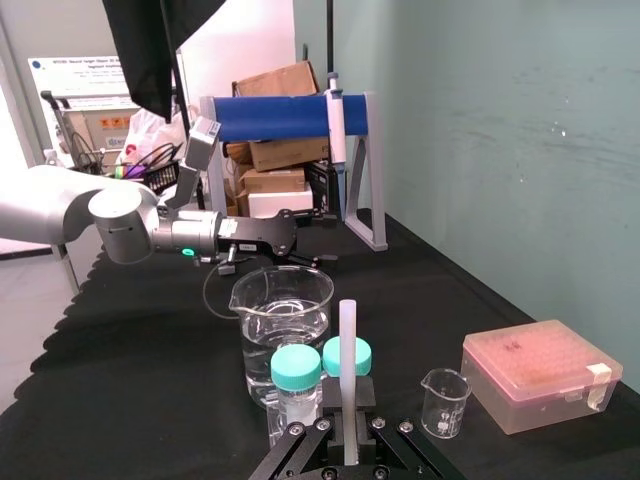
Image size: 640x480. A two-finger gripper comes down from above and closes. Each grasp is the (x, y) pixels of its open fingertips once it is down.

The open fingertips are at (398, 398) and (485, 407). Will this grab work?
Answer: Yes

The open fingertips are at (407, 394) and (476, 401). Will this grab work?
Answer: Yes

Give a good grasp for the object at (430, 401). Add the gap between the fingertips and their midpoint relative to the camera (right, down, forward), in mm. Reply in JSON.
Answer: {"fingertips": [[408, 399], [478, 417]], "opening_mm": 63, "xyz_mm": [109, 149, 359]}

